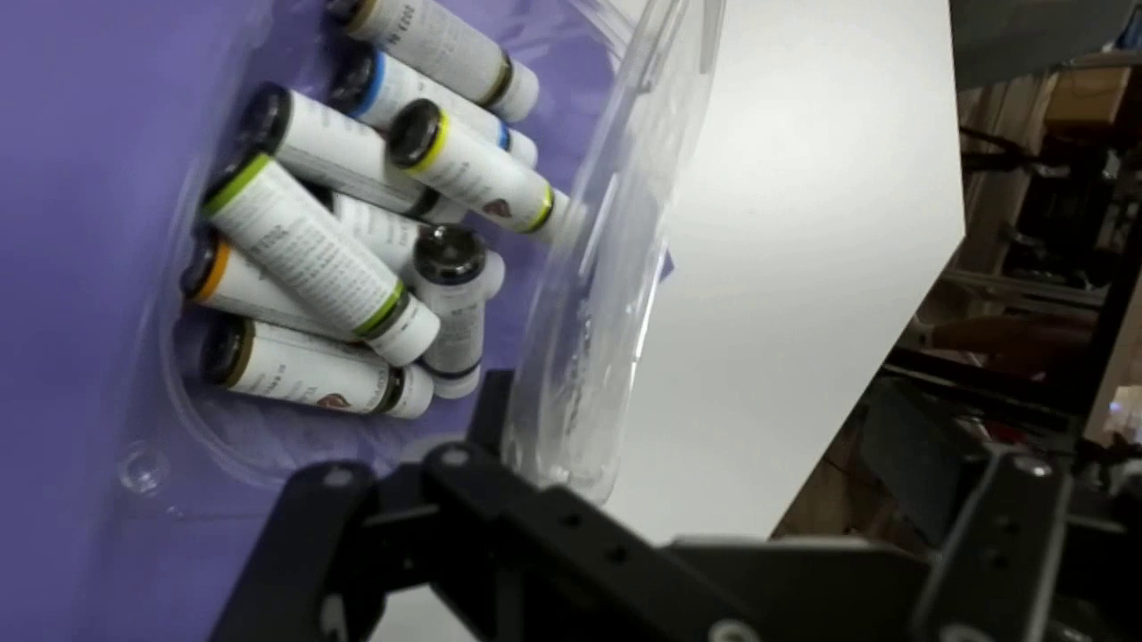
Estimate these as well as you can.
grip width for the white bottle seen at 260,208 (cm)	2
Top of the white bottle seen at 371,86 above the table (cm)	3
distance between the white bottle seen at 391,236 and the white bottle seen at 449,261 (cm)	2
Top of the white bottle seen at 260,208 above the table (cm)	5
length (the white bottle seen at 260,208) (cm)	8
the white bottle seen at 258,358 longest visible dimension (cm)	8
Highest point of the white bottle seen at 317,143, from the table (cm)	3
